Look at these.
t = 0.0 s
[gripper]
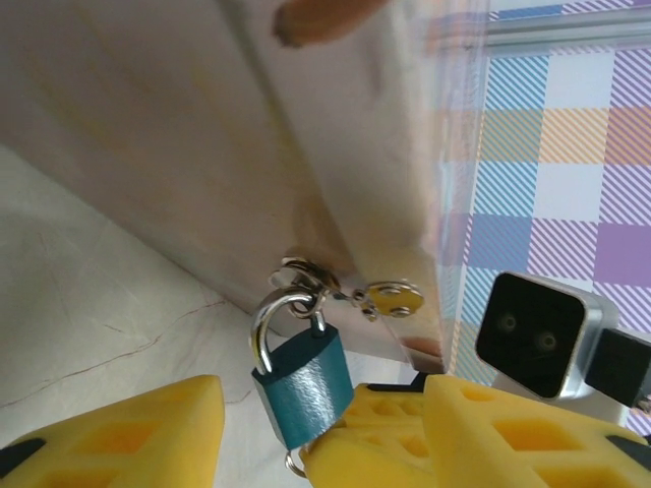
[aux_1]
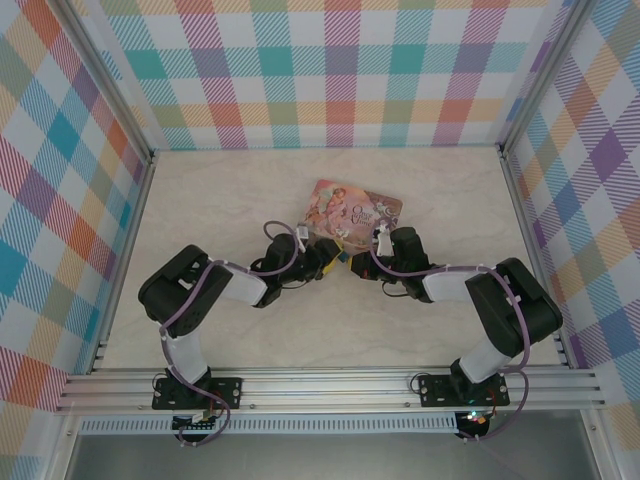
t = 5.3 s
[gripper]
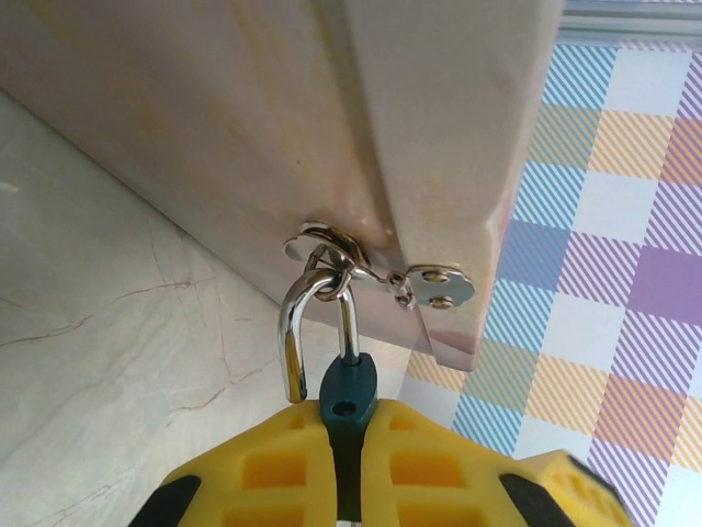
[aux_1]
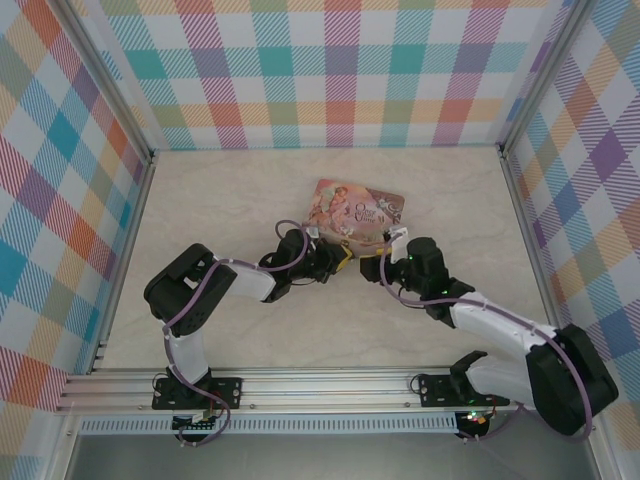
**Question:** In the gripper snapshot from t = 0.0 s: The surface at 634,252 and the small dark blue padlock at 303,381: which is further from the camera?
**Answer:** surface at 634,252

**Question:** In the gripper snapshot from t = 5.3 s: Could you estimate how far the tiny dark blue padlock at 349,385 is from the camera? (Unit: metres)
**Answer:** 0.089

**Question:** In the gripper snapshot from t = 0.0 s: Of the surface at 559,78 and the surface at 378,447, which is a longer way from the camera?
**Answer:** surface at 559,78

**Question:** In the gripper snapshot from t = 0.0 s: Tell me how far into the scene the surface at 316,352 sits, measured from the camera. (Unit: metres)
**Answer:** 0.102

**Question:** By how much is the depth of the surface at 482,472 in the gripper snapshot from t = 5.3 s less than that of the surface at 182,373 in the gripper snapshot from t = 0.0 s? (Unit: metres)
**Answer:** 0.079

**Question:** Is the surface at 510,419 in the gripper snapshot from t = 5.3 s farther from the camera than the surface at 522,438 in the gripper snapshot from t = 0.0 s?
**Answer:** Yes.

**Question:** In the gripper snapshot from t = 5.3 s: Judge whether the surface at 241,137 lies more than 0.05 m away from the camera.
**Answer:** Yes.

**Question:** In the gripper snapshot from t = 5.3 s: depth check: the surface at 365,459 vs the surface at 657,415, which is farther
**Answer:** surface at 657,415

